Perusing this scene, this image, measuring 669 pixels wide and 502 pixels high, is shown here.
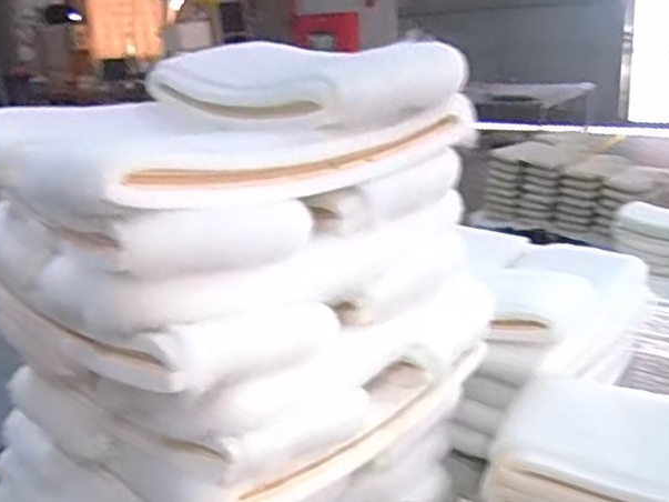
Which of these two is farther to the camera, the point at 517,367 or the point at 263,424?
the point at 517,367

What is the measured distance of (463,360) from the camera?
0.88 meters

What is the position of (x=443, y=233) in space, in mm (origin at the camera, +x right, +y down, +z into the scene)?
(124, -20, 814)

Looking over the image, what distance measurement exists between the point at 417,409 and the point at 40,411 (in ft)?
1.52

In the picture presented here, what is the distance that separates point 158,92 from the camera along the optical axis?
0.94 m

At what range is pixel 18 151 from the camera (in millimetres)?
713

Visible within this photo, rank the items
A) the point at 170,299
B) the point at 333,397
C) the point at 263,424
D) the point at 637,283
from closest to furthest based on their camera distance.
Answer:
the point at 170,299 → the point at 263,424 → the point at 333,397 → the point at 637,283

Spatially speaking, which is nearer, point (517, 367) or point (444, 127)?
point (444, 127)

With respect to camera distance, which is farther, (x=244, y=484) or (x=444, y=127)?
(x=444, y=127)

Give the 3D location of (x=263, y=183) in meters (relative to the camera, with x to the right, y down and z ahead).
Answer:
(-0.064, -0.061, 0.639)

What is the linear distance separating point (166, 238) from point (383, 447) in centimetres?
38.8

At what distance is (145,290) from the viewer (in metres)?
0.57

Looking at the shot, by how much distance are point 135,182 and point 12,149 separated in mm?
237

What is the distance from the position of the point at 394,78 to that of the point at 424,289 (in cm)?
24.2

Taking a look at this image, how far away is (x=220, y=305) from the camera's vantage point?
1.995 feet

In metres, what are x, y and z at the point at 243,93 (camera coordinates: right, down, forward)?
(-0.102, -0.175, 0.785)

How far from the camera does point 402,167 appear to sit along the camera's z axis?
75.0cm

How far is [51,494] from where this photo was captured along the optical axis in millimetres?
844

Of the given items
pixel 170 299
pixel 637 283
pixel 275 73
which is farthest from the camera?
pixel 637 283

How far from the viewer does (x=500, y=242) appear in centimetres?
142.9

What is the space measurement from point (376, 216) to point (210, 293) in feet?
0.70

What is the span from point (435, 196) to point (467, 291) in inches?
5.57

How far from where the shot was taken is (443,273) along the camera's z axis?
82.6cm
